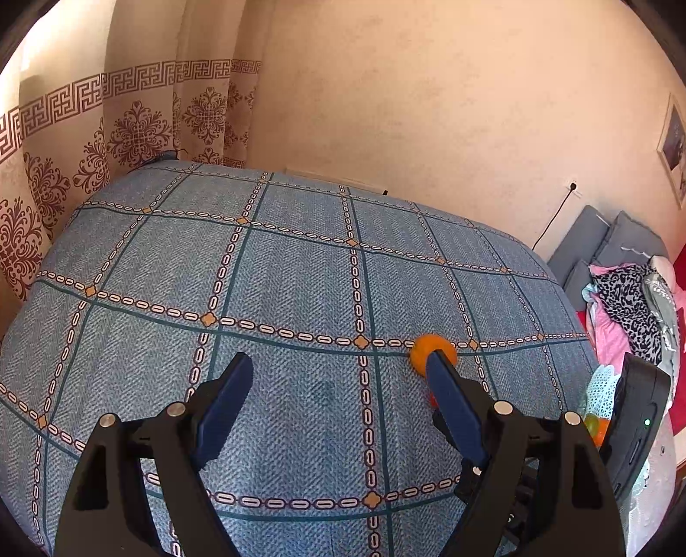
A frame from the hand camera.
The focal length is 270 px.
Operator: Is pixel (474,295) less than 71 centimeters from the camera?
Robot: Yep.
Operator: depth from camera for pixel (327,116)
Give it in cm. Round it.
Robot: Estimated at 85 centimeters.
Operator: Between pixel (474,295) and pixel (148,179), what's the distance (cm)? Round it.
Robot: Roughly 48 centimeters.
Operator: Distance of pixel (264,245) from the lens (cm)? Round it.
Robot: About 26 centimeters.
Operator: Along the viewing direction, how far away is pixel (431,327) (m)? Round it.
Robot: Depth: 0.25 meters.
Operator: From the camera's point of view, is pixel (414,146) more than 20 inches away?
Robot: Yep.
